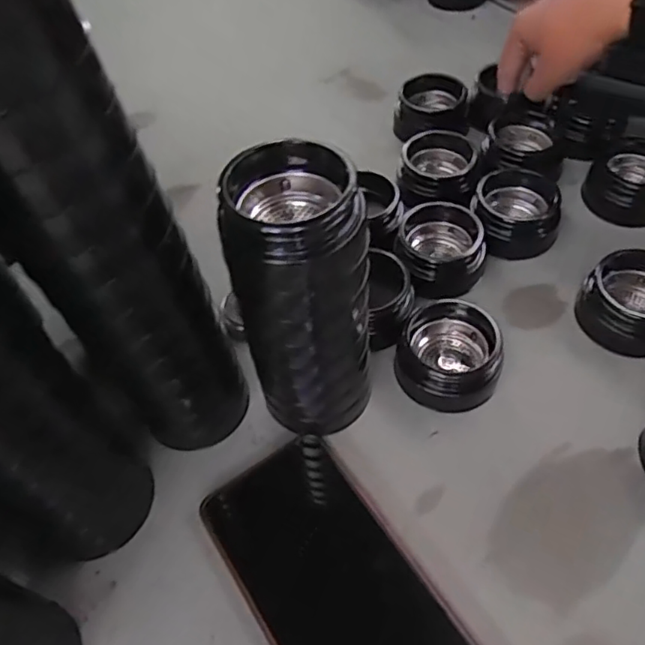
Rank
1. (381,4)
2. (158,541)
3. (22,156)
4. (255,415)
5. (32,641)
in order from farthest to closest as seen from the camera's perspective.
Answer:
(381,4)
(255,415)
(158,541)
(32,641)
(22,156)

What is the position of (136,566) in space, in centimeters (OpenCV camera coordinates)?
(-9.9, 12.9, 31.6)

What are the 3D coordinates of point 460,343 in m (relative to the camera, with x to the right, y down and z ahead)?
(0.085, 0.013, 0.370)

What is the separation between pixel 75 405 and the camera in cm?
27.2

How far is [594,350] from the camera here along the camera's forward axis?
0.379 m

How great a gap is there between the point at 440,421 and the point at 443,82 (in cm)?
31.0

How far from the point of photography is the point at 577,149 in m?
0.475

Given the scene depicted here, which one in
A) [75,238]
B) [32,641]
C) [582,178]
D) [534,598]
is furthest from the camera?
[582,178]

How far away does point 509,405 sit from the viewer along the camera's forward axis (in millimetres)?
357

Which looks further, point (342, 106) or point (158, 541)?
point (342, 106)

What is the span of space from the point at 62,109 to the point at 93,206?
0.036 m

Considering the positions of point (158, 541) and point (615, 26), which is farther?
point (615, 26)

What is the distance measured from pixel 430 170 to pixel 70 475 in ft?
1.135

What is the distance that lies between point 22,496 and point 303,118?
42.3cm

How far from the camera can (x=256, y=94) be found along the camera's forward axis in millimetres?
581

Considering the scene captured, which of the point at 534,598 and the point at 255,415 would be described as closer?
the point at 534,598

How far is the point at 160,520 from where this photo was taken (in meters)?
0.328

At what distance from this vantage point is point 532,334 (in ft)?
1.270

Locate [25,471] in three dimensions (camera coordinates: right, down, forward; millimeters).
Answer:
(-124, 62, 250)

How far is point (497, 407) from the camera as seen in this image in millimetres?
356

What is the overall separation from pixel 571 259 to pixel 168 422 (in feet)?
0.974

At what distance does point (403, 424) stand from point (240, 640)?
0.143 meters

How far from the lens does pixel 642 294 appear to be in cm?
38.9
